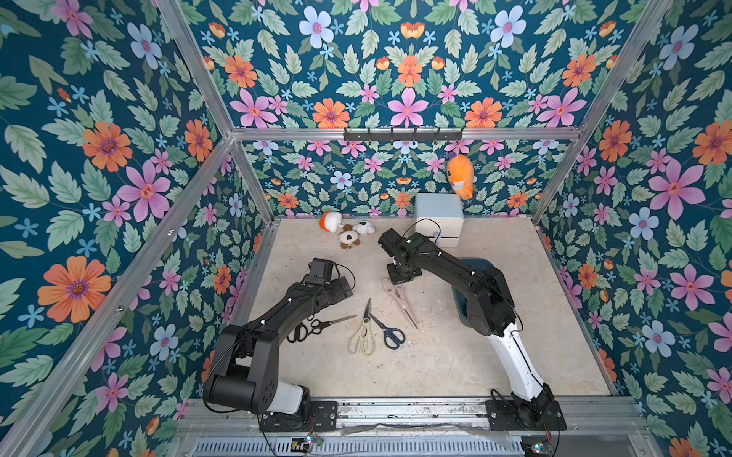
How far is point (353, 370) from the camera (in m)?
0.835
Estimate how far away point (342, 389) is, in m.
0.806
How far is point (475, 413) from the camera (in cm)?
76.1
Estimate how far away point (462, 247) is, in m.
1.130
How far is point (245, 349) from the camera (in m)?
0.483
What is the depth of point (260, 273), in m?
1.070
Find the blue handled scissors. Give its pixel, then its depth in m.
(393, 337), 0.893 m
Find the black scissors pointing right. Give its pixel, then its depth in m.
(316, 325), 0.914 m
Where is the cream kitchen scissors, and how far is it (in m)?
(363, 342), 0.878 m
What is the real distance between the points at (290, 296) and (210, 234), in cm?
46.7
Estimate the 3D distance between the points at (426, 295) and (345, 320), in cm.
29.1
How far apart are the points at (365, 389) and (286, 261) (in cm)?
56.2
